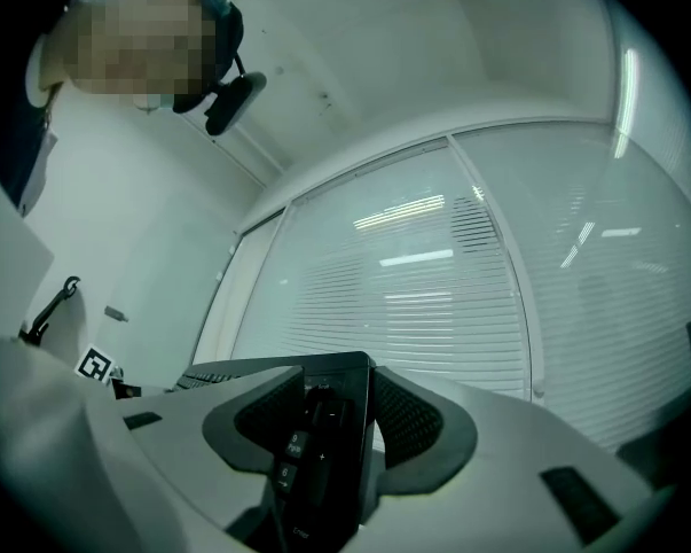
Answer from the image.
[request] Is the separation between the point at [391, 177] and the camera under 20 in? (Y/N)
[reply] N.
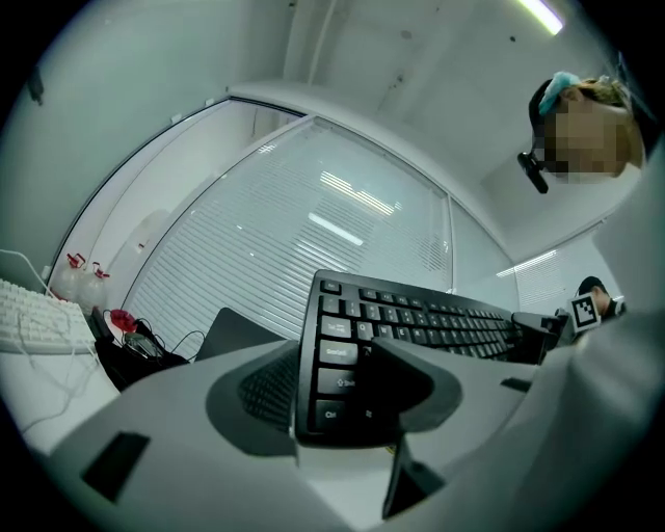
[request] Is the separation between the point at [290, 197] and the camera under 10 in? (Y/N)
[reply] N.
